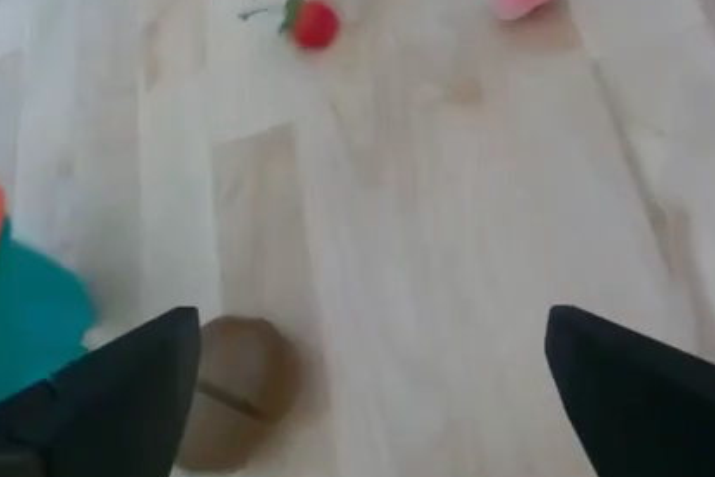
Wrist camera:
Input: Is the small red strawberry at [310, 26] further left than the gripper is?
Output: yes
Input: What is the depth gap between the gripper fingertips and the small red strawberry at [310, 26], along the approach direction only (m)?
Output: ~0.208 metres
